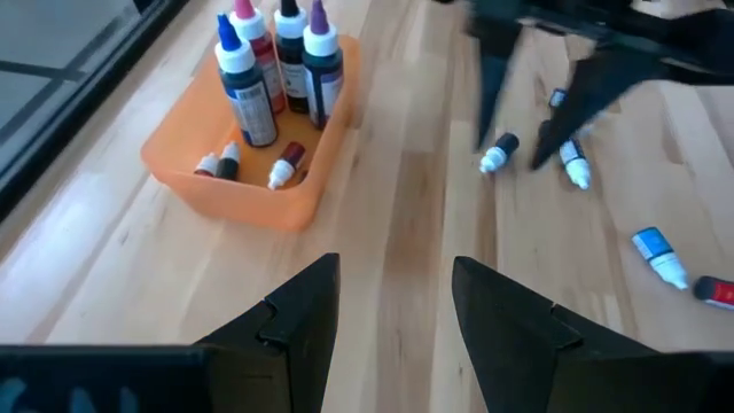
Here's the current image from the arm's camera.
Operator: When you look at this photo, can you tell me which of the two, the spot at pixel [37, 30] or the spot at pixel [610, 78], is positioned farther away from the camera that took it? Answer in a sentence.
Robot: Checking the spot at pixel [37, 30] against the spot at pixel [610, 78], the farther from the camera turns out to be the spot at pixel [37, 30].
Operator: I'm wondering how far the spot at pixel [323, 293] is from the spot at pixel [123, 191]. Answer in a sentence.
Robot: In the real scene, the spot at pixel [123, 191] and the spot at pixel [323, 293] are separated by 32.5cm, point to point.
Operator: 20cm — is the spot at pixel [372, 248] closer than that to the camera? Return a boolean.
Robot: false
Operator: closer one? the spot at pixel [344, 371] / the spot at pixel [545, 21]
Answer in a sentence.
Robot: For the spot at pixel [344, 371] versus the spot at pixel [545, 21], closer to the camera is the spot at pixel [545, 21].
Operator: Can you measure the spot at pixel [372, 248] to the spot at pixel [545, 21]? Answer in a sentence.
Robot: The spot at pixel [372, 248] and the spot at pixel [545, 21] sit about 19.1cm from each other.
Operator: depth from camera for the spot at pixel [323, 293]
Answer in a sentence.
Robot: Seen from the camera, the spot at pixel [323, 293] lies at a depth of 7.9cm.
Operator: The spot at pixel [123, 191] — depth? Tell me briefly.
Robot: The depth of the spot at pixel [123, 191] is 32.6cm.
